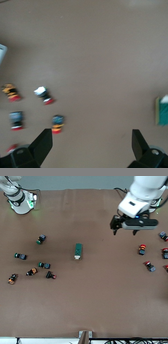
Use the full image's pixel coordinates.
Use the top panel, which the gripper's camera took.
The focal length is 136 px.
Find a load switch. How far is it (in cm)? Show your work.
Location: (163, 110)
Opposite edges: (161, 125), (163, 95)
Size in pixels = √((163 − 161)² + (125 − 95)²) = 30 px
Physical size ≈ 13.8 cm
Distance from the camera = focal length × physical size / size in pixels = 136 × 13.8 / 30 = 62.6 cm
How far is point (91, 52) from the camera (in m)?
0.601
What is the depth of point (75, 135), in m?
0.613
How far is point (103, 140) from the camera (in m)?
0.620
